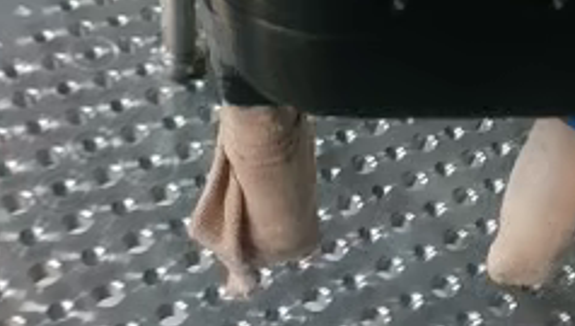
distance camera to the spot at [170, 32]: 27.7 cm.
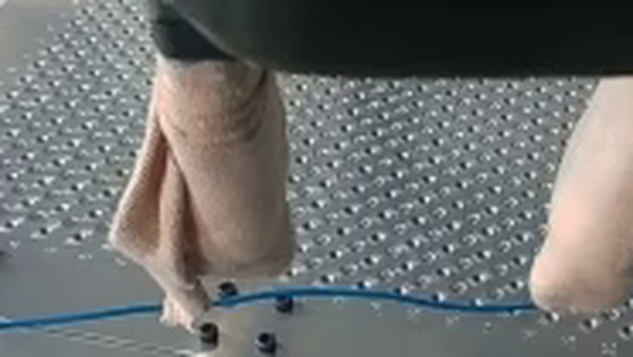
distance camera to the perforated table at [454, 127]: 66.7 cm.
